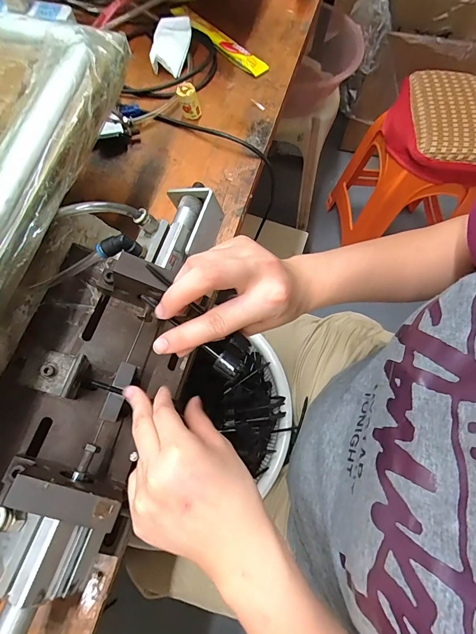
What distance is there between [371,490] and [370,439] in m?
0.03

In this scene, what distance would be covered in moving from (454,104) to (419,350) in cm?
95.0

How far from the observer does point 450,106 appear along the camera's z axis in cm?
84.8

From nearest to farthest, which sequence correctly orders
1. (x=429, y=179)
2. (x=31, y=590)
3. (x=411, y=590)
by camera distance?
(x=411, y=590) < (x=31, y=590) < (x=429, y=179)

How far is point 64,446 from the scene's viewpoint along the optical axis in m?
0.29

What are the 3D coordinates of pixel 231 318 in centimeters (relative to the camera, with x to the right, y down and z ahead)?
(-0.4, 0.1, 21.7)

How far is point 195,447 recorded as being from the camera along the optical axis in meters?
0.21

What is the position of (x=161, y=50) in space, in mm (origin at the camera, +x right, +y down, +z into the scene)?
(-115, -403, 509)

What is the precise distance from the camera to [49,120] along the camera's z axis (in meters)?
0.28

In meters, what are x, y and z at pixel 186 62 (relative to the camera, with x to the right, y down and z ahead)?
(-0.077, -0.385, 0.509)

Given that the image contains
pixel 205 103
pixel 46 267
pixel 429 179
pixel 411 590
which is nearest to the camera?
pixel 411 590

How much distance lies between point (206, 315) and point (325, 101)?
941 millimetres

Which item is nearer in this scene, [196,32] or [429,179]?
[196,32]

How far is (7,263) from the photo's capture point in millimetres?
244

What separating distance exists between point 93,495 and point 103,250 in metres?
0.19

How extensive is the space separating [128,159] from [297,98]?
65.9cm

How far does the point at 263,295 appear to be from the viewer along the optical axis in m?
0.22

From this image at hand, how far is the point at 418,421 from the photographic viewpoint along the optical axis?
0.19 meters

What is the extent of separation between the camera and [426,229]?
0.32 m

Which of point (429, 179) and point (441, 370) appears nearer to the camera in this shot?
point (441, 370)

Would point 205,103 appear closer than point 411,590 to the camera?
No

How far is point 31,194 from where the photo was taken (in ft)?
0.85

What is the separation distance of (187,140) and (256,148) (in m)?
0.10
